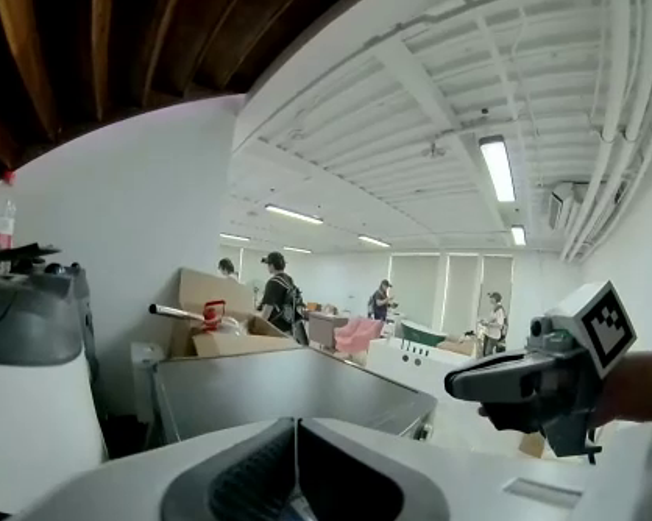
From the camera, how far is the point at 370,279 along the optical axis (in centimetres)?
636.3

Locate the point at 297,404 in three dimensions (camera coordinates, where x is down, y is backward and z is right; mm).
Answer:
(307, -438, -56)

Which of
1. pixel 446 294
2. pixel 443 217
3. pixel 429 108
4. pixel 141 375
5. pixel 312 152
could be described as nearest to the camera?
pixel 141 375

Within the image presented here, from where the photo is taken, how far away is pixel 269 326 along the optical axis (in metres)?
1.468

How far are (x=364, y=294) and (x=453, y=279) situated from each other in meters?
2.365

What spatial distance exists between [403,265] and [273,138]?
5.103m

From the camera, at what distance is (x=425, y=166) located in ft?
9.363

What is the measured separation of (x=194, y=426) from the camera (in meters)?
0.293

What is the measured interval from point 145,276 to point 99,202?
1.817ft

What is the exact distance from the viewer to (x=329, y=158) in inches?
118.60

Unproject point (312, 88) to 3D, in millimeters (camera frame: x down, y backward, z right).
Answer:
(-1213, -1516, -61)

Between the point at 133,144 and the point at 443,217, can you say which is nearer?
the point at 133,144

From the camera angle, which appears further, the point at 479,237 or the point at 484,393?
the point at 479,237

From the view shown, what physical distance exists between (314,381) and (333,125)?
8.043ft

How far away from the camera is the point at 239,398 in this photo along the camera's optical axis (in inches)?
16.52

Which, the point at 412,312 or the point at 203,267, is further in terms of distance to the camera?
the point at 412,312

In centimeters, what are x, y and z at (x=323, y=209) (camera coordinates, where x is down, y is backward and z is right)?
(-105.2, -491.9, -4.0)

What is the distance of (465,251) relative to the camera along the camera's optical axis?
19.044ft

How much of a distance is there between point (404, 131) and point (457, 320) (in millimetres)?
4934

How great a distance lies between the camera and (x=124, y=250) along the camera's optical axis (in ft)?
3.774

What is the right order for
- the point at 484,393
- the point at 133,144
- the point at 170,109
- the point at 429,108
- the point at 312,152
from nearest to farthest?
1. the point at 484,393
2. the point at 133,144
3. the point at 170,109
4. the point at 429,108
5. the point at 312,152

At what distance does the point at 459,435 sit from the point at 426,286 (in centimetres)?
451.8

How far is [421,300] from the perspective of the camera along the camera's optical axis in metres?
6.156
